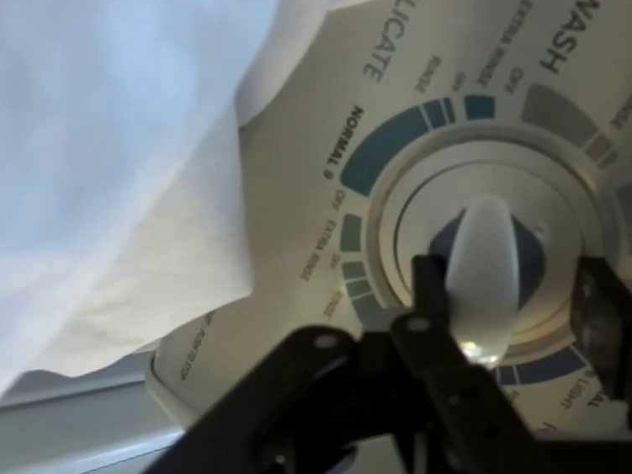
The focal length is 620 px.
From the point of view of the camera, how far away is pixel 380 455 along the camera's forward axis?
207mm

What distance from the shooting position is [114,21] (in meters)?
0.071

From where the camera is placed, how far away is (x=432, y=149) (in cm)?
16.2

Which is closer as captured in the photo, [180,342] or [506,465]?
[506,465]

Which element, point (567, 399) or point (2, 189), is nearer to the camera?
point (2, 189)

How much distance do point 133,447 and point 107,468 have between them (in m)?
0.014

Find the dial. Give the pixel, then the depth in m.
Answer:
[489, 260], 0.151 m

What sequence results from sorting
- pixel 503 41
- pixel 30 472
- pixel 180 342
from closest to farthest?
pixel 503 41 → pixel 180 342 → pixel 30 472

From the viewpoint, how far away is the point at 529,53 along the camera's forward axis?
0.474 ft

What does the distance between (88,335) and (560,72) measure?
144 millimetres

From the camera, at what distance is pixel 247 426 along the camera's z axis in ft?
0.318

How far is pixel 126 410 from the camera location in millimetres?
331

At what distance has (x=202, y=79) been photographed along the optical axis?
0.082 meters

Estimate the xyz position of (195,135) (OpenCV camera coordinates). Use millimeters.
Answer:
(-16, -14, 88)

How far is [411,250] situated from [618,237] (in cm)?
5.6

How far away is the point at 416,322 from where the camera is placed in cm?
12.4

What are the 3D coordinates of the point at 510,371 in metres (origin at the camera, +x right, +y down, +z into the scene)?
(0.058, 0.040, 0.180)

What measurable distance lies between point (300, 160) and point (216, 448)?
10.1cm
